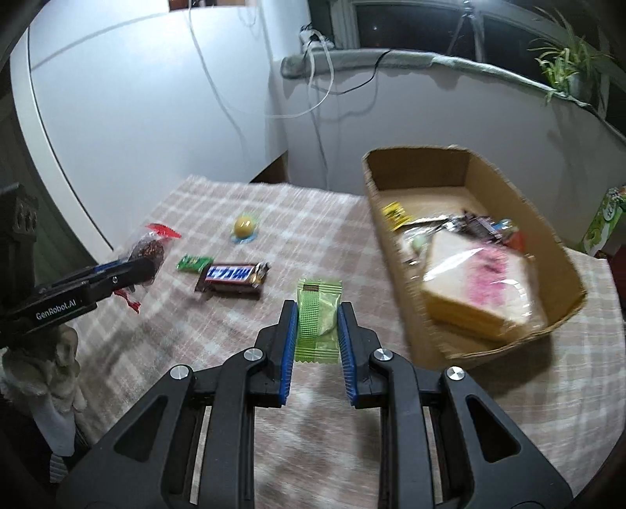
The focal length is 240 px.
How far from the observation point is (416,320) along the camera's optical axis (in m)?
0.140

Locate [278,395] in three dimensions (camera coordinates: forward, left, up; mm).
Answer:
(64, 11, -46)

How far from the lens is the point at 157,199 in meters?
0.403

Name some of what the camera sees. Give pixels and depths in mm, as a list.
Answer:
- wrapped sandwich [481,285]: 150 mm

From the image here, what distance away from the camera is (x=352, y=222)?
0.281 meters

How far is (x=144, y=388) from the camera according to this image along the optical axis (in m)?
0.157

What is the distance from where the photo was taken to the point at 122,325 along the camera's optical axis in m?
0.209

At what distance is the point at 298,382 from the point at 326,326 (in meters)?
0.079

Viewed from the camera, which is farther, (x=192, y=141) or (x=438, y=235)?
(x=192, y=141)

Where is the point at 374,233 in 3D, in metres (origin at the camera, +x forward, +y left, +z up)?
(0.264, -0.067, 0.015)

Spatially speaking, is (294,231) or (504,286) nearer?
(504,286)

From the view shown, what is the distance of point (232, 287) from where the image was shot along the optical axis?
0.222 metres

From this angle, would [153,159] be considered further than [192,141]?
No

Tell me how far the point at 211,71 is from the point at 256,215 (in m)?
0.402

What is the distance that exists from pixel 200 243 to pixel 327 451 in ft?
0.899

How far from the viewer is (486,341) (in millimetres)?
147

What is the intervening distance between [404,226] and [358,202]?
7.7 cm

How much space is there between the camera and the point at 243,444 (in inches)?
1.66
